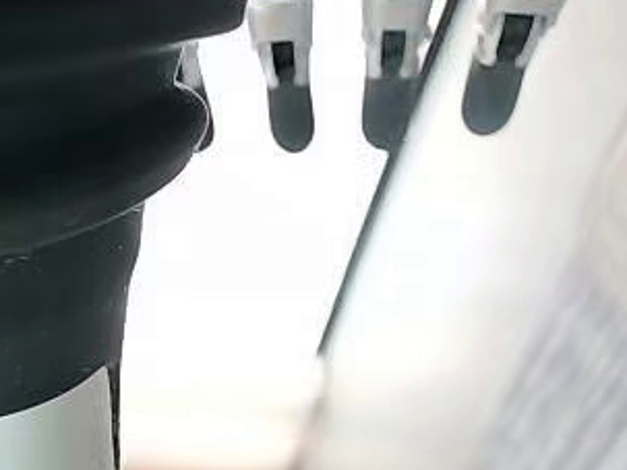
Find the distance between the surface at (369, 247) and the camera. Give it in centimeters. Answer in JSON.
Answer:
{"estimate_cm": 198.7}
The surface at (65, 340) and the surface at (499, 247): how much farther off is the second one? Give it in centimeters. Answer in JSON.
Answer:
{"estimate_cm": 126.1}
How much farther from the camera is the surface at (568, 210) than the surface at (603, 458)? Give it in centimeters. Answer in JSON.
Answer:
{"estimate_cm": 20.2}
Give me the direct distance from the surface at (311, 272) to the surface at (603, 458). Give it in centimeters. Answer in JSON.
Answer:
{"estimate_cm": 134.6}
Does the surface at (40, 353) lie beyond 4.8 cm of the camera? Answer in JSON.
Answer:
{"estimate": true}
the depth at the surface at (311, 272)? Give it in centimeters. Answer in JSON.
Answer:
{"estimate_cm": 220.7}
